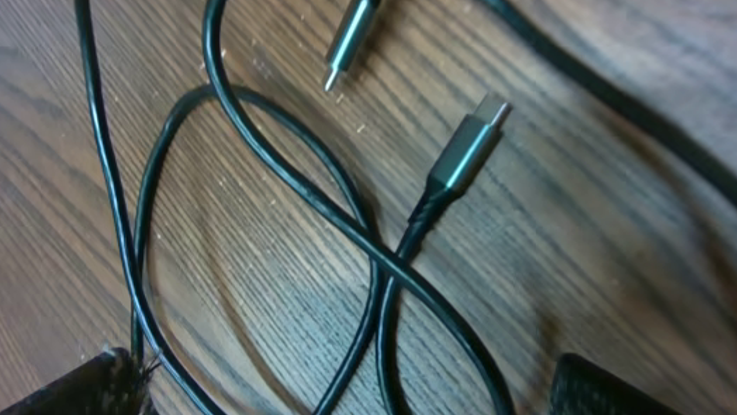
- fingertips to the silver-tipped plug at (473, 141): 3 inches
